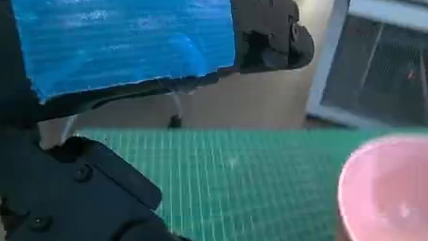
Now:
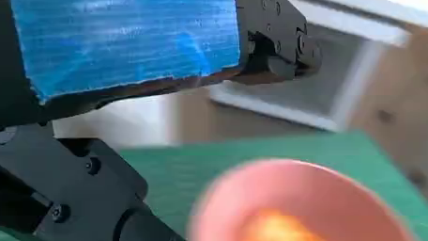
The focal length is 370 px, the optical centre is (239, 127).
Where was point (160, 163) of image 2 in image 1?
[271, 143]
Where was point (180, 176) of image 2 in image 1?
[292, 157]
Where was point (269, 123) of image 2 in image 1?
hidden
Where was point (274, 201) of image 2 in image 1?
[400, 184]
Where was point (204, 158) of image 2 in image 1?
[315, 143]
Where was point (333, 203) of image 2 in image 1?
out of view
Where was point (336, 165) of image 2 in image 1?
out of view
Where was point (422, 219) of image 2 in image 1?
out of view
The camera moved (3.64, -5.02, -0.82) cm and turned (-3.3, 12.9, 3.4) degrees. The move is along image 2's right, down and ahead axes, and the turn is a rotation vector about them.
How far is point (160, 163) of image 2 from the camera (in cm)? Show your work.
In image 1: (271, 143)
Lens distortion: small
Corrected for the turn = (271, 143) rotated by (3.3, -12.9, -3.4) degrees = (188, 122)
Parallax in y = 122 - 163 = -41 px
Pixels from centre = 122 - 127 = -5 px
Depth = (focal length × move down - pixels from centre × move ahead) / parallax = (370 × (-5.02) - (-5) × (-0.82)) / (-41) = (-1857.4 - 4.1) / (-41) = -1861.5 / (-41) = 45.4 cm
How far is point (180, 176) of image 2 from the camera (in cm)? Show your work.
In image 1: (292, 157)
Lens distortion: small
Corrected for the turn = (292, 157) rotated by (3.3, -12.9, -3.4) degrees = (209, 135)
Parallax in y = 135 - 176 = -41 px
Pixels from centre = 135 - 127 = 8 px
Depth = (focal length × move down - pixels from centre × move ahead) / parallax = (370 × (-5.02) - 8 × (-0.82)) / (-41) = (-1857.4 - (-6.56)) / (-41) = -1850.84 / (-41) = 45.1 cm
